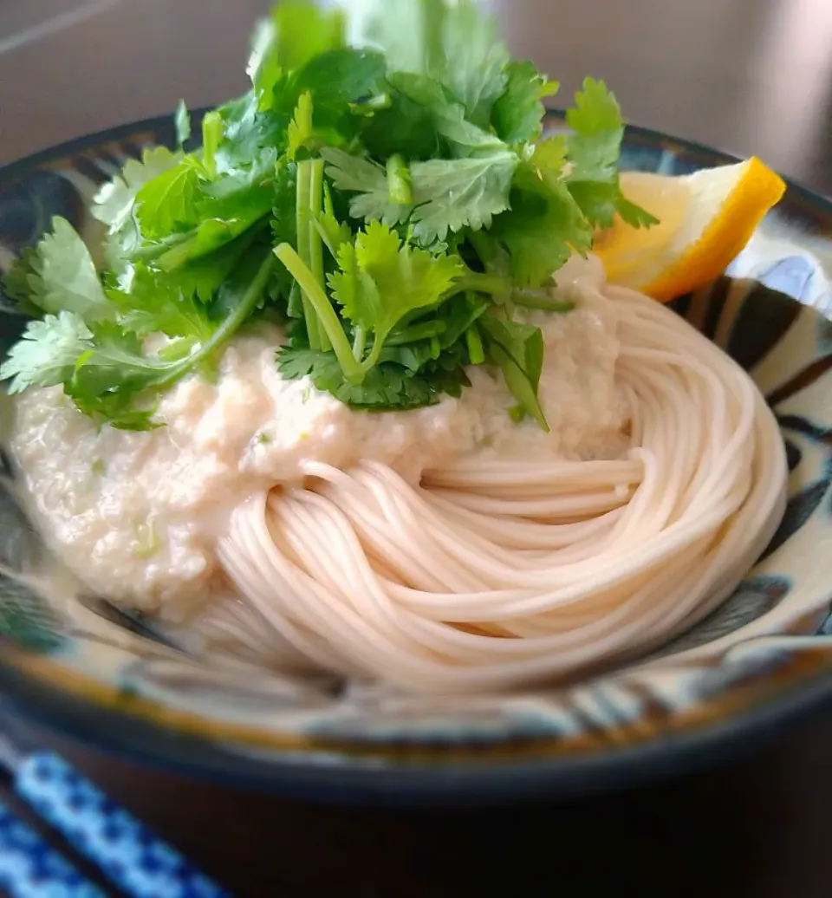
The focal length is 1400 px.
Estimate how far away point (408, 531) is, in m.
0.276
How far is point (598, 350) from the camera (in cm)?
30.5
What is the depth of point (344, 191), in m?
0.283
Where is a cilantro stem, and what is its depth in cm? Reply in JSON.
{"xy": [316, 236], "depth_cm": 27.3}
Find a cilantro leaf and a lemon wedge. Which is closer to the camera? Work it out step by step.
Cilantro leaf: at (431, 191), depth ≈ 27.8 cm
Lemon wedge: at (686, 227), depth ≈ 33.2 cm
Comparison: 27.8 < 33.2
Closer to the camera: cilantro leaf
